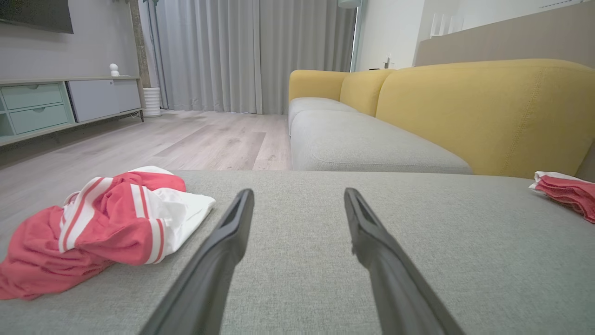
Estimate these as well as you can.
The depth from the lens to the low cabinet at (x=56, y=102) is 1.55 metres.
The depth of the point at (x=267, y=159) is 1.65 metres.
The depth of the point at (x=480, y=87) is 0.78 metres.
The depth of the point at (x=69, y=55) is 1.96 metres.
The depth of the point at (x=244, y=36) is 3.25 metres.
